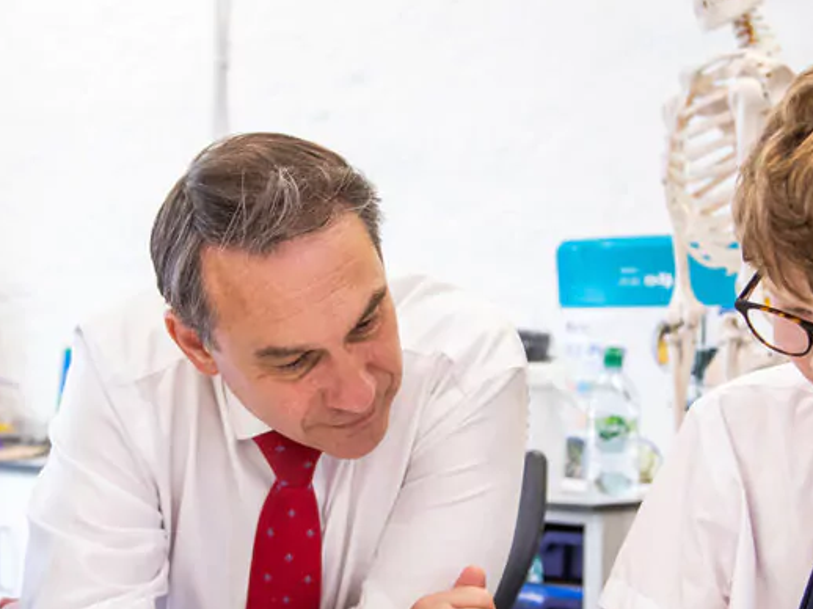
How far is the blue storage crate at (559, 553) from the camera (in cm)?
262.7
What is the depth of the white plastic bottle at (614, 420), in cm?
290.2
